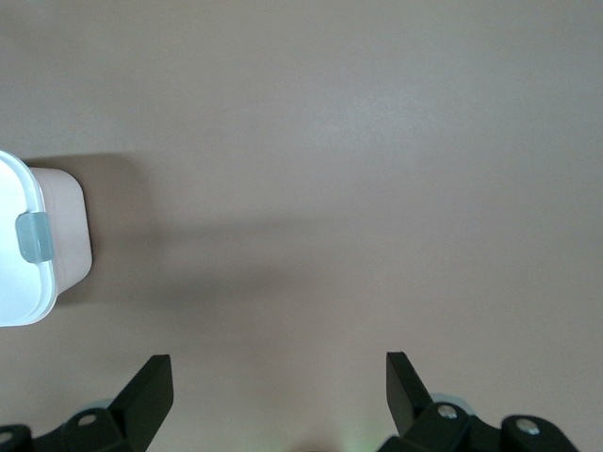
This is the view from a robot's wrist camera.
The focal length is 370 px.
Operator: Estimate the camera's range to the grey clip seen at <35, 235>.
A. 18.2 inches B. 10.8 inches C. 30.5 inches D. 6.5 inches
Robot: A
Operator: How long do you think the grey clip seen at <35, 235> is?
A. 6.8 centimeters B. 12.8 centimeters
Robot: A
